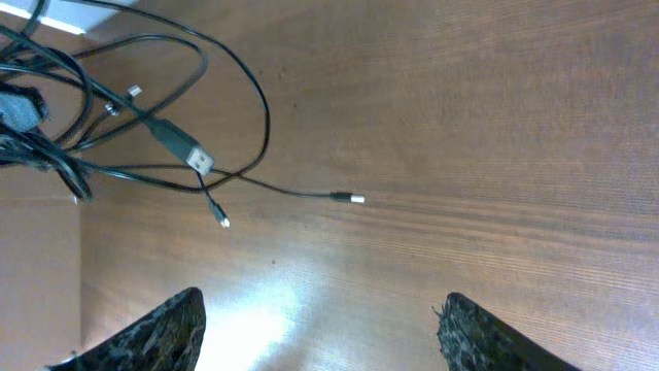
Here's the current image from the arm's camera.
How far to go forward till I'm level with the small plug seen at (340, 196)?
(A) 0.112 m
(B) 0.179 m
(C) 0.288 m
C
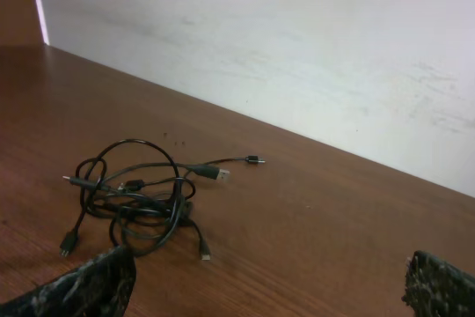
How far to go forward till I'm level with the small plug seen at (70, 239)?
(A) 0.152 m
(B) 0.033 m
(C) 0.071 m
A
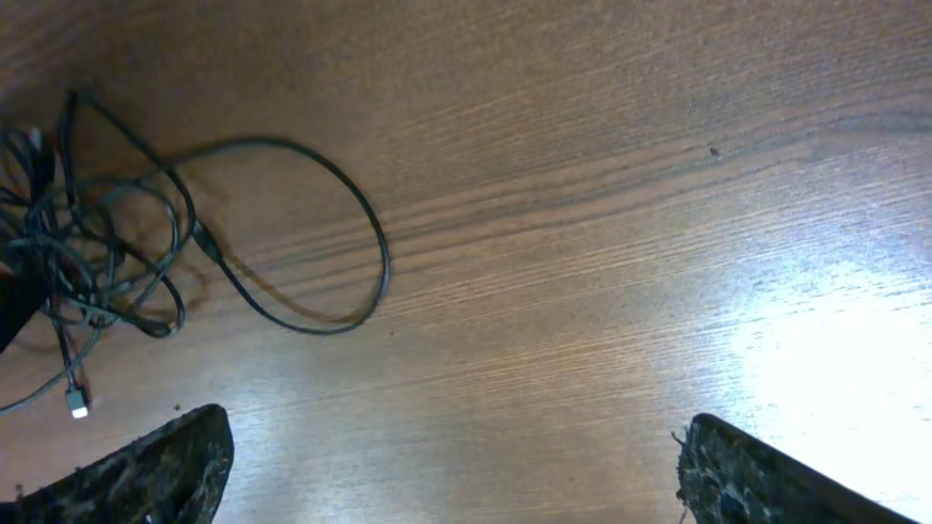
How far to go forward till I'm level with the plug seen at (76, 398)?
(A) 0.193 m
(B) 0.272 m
A
